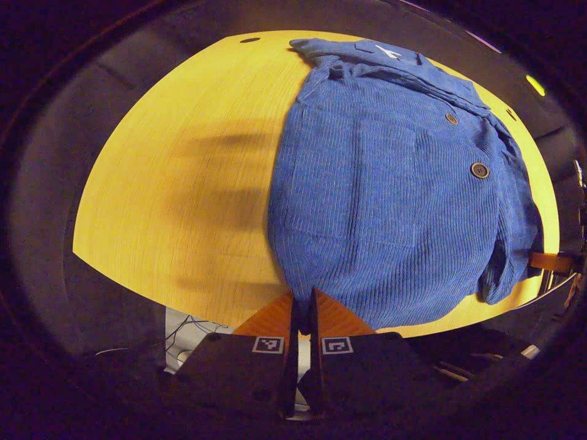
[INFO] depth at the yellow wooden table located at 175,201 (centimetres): 17.2
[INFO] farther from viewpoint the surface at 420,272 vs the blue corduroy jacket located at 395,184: blue corduroy jacket located at 395,184
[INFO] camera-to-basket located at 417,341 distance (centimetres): Not found
